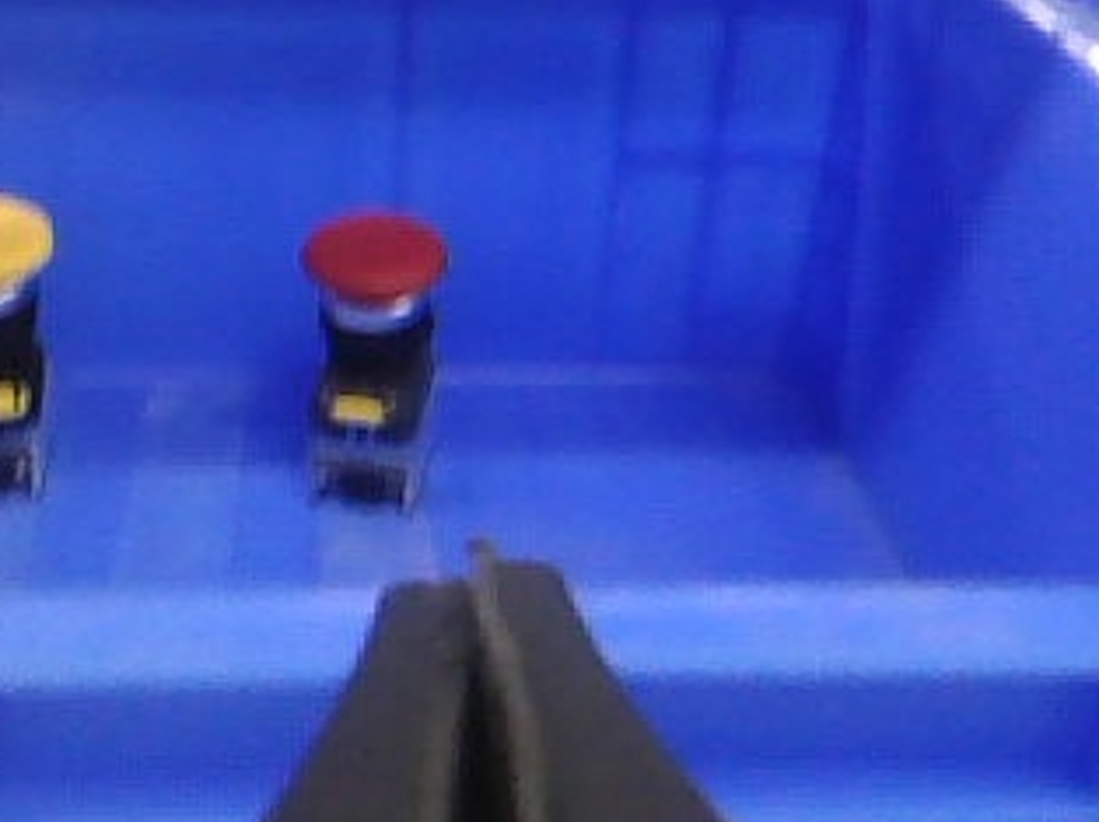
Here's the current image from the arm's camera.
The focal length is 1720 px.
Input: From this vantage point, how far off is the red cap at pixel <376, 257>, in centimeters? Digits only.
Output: 45.0
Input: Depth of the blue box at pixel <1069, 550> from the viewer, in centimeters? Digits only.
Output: 37.1
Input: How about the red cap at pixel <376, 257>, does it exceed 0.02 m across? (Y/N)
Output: Y
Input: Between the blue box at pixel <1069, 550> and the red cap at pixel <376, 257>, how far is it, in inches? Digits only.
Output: 7.1
